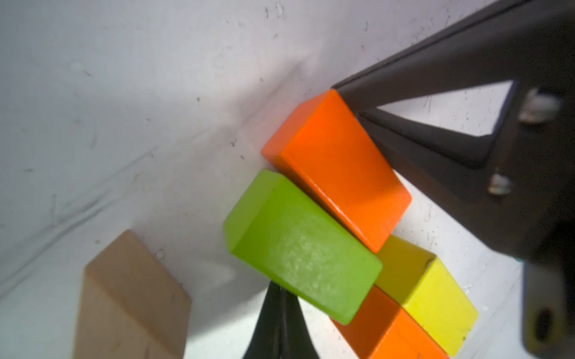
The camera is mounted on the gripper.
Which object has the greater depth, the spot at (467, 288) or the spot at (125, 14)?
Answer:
The spot at (467, 288)
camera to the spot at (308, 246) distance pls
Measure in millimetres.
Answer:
Approx. 72 mm
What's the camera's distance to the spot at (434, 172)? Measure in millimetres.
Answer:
Approx. 73 mm
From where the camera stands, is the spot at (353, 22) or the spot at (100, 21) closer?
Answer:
The spot at (100, 21)
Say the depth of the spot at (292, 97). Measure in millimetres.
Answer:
Approx. 96 mm
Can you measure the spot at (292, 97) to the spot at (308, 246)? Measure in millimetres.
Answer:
Approx. 64 mm
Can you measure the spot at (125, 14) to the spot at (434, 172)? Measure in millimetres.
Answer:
Approx. 123 mm
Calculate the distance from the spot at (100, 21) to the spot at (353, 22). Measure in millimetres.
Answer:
Approx. 107 mm
